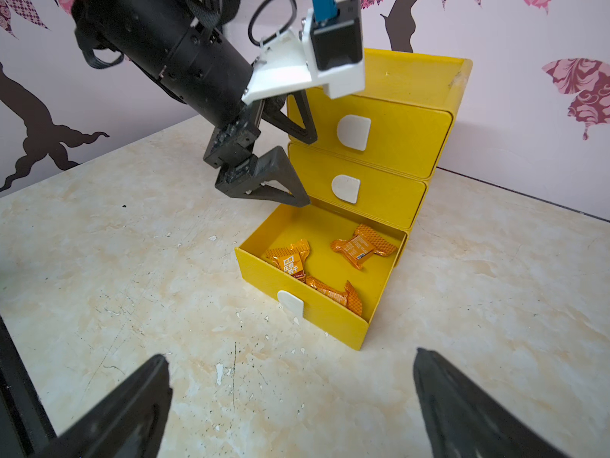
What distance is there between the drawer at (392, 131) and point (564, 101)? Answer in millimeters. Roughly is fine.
431
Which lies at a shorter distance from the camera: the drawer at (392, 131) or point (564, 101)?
drawer at (392, 131)
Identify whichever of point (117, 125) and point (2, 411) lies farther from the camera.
point (117, 125)
